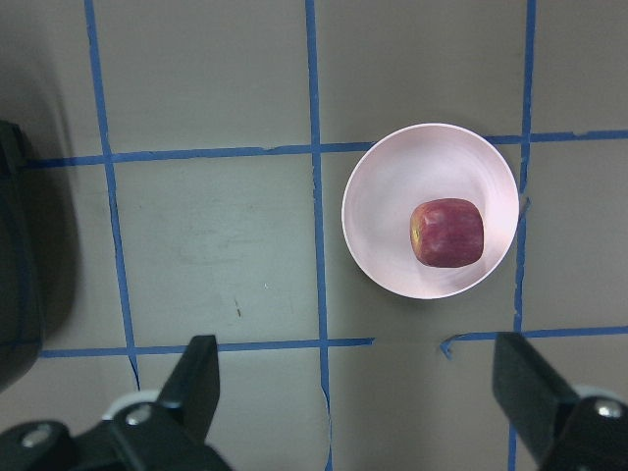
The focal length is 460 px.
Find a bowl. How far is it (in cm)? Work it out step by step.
Pixel: (433, 161)
Edge pixels: (341, 211), (518, 211)
Span in pixels = 518 - 341 = 177 px
Actual span ~ 19.5 cm
Distance from the camera = focal length * actual span / span in pixels = 460 * 19.5 / 177 = 50.7 cm
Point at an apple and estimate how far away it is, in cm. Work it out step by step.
Pixel: (445, 226)
Edge pixels: (410, 233), (483, 233)
Span in pixels = 483 - 410 = 73 px
Actual span ~ 7.3 cm
Distance from the camera = focal length * actual span / span in pixels = 460 * 7.3 / 73 = 46.0 cm
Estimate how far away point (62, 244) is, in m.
0.539
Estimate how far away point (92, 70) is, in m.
0.504
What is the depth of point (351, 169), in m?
0.525
